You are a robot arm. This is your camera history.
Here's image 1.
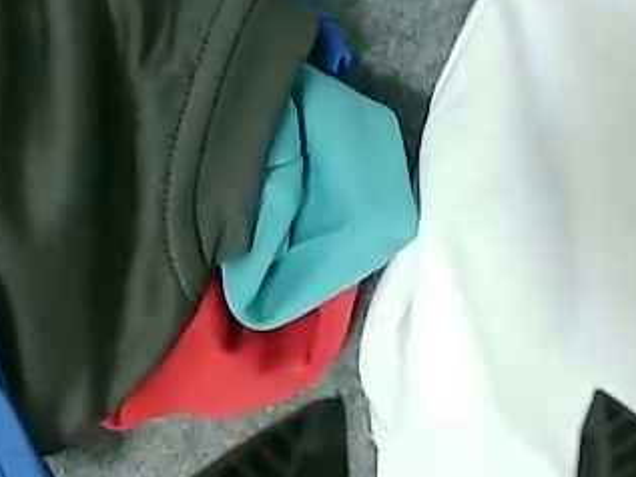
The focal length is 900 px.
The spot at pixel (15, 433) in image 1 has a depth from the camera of 230 mm.
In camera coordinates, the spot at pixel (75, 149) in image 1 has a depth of 213 mm.
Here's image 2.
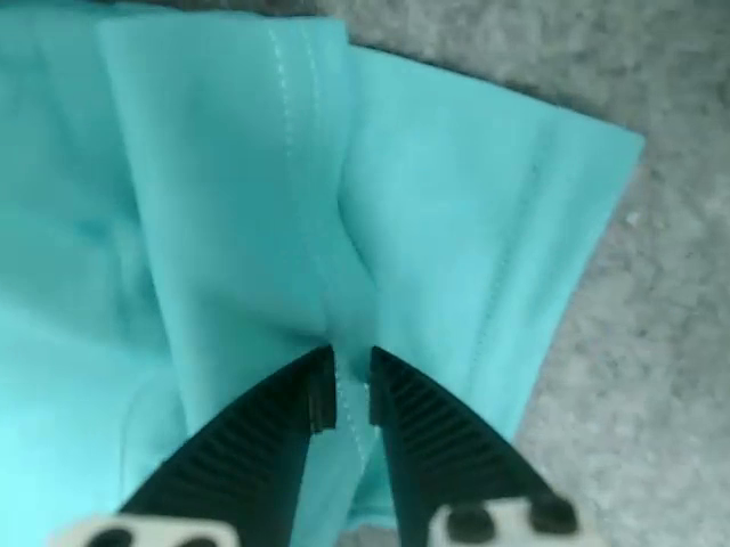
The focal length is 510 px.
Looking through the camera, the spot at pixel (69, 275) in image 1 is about 219 mm away.
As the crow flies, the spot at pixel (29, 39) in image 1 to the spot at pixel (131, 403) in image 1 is 104 mm.
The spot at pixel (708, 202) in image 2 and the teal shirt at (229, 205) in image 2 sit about 107 mm from each other.
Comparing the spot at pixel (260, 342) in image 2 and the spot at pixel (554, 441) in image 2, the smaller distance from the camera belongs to the spot at pixel (260, 342) in image 2.
